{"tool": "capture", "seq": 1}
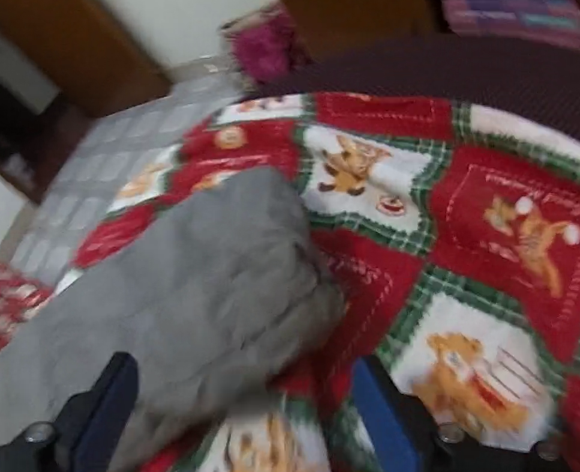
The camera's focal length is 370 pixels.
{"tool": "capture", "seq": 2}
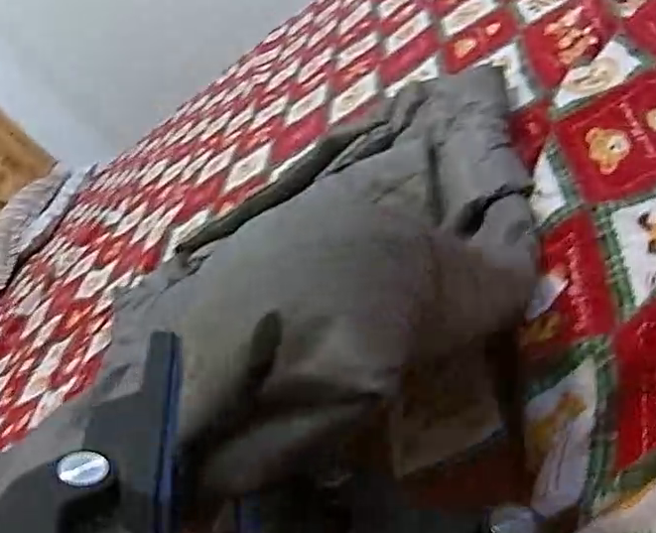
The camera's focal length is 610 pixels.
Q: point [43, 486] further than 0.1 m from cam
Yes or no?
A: No.
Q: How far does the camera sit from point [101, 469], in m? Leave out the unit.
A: 0.077
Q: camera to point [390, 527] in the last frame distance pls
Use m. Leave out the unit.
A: 0.076
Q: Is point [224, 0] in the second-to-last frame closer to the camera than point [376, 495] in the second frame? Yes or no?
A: No.
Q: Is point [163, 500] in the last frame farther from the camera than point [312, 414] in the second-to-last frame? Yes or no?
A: No.
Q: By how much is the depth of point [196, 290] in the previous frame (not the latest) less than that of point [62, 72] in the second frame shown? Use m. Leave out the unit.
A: 2.238
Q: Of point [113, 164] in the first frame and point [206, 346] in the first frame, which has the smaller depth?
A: point [206, 346] in the first frame
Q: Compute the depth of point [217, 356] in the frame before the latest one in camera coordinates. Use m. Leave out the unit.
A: 0.149
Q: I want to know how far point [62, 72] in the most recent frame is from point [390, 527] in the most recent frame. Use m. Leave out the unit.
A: 2.754
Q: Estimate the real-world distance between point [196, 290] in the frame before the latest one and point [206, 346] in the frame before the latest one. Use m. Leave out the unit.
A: 0.028
